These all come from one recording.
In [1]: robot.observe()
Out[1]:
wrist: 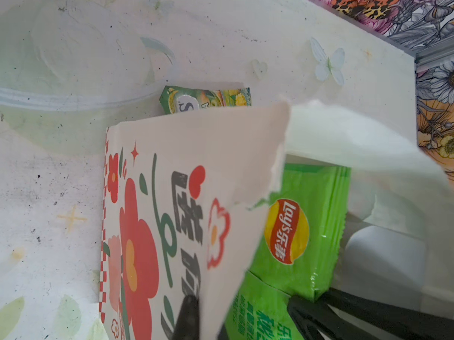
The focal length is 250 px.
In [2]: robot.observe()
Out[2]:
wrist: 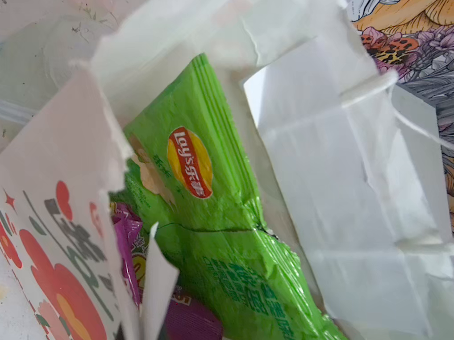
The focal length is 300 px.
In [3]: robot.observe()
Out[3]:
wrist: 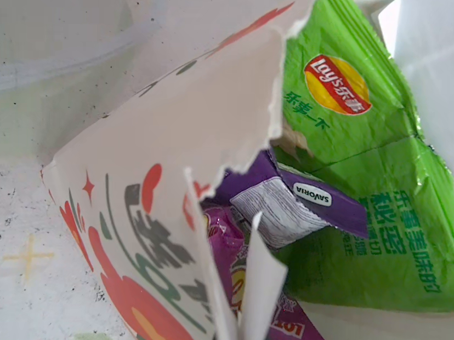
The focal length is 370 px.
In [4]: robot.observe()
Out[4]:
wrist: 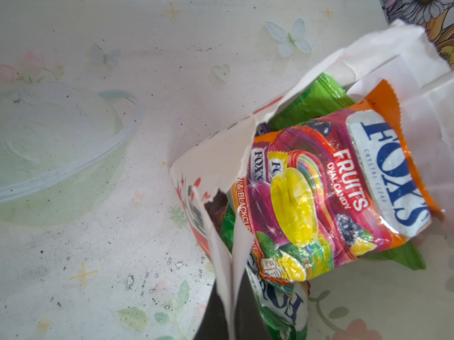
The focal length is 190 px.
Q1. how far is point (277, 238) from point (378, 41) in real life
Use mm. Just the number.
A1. 140

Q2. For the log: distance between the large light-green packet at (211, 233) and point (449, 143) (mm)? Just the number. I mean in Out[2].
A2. 911

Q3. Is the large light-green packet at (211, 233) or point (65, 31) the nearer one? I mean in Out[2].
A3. large light-green packet at (211, 233)

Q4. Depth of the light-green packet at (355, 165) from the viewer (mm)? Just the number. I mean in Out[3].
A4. 202

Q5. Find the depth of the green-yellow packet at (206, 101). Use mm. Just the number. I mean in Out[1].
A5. 365

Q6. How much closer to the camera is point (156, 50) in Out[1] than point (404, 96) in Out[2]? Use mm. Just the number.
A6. 427

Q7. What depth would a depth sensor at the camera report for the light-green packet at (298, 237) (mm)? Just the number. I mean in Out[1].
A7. 175

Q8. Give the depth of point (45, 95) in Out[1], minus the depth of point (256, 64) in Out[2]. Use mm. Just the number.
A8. 126

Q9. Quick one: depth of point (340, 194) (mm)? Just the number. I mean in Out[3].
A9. 200

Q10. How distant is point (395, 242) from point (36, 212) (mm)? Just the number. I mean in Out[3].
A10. 259

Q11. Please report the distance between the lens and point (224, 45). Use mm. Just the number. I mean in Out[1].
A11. 423

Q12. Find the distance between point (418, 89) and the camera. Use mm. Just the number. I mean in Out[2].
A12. 865

